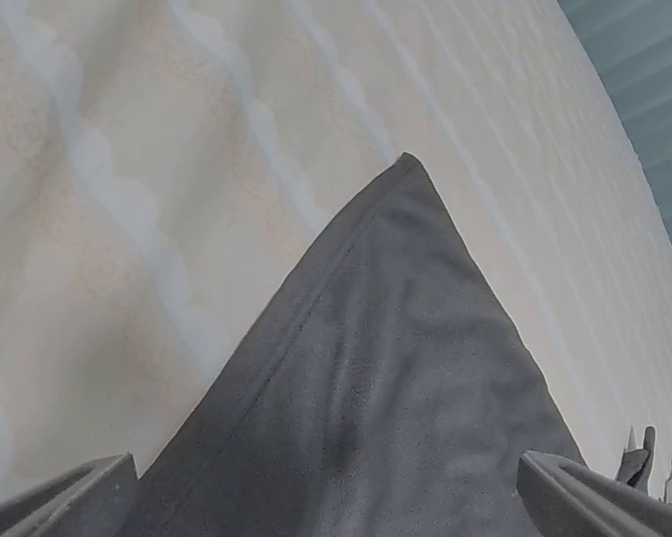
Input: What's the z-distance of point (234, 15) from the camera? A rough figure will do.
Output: The depth of point (234, 15) is 18 cm.
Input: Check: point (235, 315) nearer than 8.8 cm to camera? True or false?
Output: False.
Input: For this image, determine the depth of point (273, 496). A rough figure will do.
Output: From the viewpoint of this photo, point (273, 496) is 14 cm away.
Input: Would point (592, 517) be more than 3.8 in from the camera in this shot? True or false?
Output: False.
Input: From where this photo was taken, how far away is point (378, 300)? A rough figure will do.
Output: The camera is separated from point (378, 300) by 19 cm.
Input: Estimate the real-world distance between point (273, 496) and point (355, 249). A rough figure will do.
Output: From point (273, 496) to point (355, 249) it is 11 cm.
